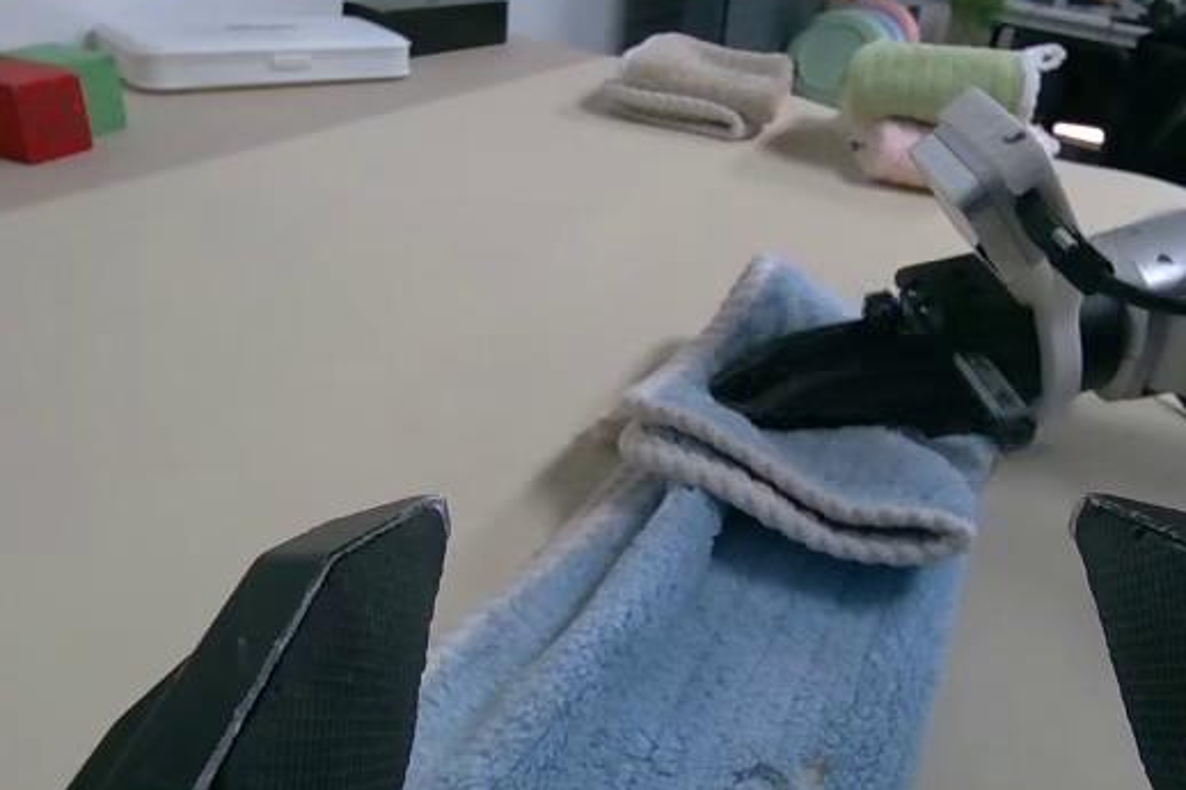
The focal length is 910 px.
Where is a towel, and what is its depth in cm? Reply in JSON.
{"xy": [669, 736], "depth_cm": 18.9}
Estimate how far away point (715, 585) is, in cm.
22.9
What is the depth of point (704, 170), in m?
0.581
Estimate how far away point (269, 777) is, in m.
0.063
